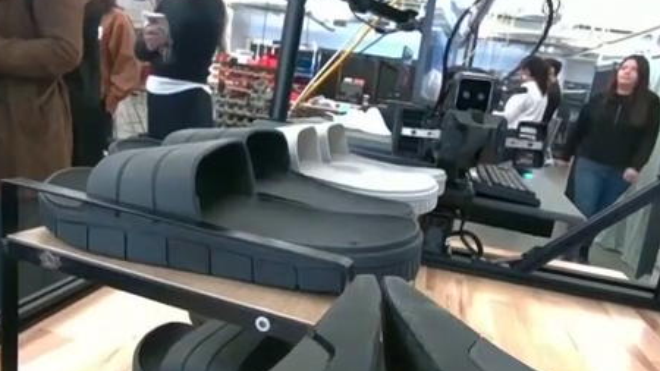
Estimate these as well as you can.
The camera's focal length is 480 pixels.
Which of these two is further from the camera: the surface at (320, 368), the surface at (203, 236)? Tell me briefly. -> I'd go with the surface at (203, 236).
Which object has the greater depth, the surface at (492, 295) or the surface at (47, 252)? Tell me briefly. -> That's the surface at (492, 295).
How much more distant from the viewpoint is the surface at (568, 364) than the surface at (211, 257)? No need to be exact. Tell me briefly. -> The surface at (568, 364) is 10 in farther back.
How far away from the viewer does the surface at (618, 324) sit? No need to be exact. Tell me briefly. -> It's 24 in away.
